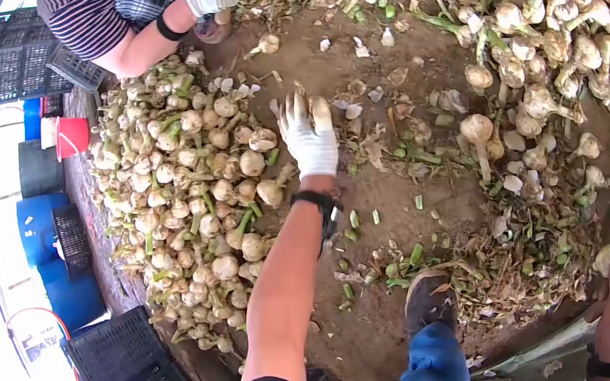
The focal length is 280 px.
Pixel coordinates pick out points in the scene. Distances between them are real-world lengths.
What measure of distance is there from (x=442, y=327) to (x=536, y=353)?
30.1 centimetres

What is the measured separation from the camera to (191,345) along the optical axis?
2.908ft

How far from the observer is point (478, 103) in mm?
387

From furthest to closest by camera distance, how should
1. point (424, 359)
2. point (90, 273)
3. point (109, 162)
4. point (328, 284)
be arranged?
point (90, 273), point (109, 162), point (328, 284), point (424, 359)

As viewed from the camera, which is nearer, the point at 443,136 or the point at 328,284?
the point at 443,136

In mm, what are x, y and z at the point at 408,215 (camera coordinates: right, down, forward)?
(186, 44, 480)

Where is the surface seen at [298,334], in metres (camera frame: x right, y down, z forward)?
(-0.012, 0.176, 0.310)

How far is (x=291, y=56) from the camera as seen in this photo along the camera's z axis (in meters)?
0.54

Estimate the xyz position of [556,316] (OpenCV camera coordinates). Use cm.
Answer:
(50.5, 25.6, 34.8)

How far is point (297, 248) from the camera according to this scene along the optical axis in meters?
0.37

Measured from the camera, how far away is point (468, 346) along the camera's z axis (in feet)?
1.49

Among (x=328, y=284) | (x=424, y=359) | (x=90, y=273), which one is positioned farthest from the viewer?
(x=90, y=273)

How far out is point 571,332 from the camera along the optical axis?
0.32 meters

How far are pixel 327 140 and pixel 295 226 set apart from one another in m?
0.14

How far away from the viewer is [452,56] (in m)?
0.40

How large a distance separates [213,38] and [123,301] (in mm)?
1369

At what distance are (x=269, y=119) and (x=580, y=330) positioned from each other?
0.85 metres

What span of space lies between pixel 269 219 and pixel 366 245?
0.772 feet

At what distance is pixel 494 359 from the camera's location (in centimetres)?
42.8

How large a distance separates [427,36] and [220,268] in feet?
2.18

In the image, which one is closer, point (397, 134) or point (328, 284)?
point (397, 134)

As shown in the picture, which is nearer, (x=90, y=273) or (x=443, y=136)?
(x=443, y=136)

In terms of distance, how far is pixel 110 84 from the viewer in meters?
1.06
